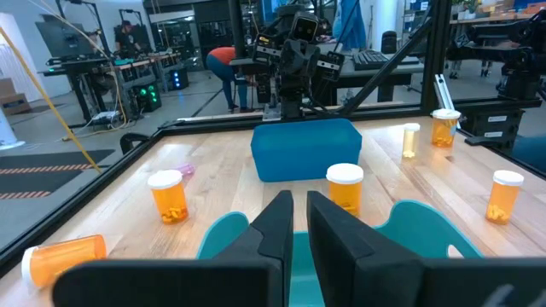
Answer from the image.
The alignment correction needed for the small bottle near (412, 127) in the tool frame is 231 millimeters right and 63 millimeters down.
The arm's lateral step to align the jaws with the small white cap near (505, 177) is 249 millimeters right.
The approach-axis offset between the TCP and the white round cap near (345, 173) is 218 millimeters.
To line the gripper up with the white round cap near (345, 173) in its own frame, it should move 77 millimeters right and 82 millimeters down.
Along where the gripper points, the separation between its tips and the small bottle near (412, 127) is 377 millimeters.
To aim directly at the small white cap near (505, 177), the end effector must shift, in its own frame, down.
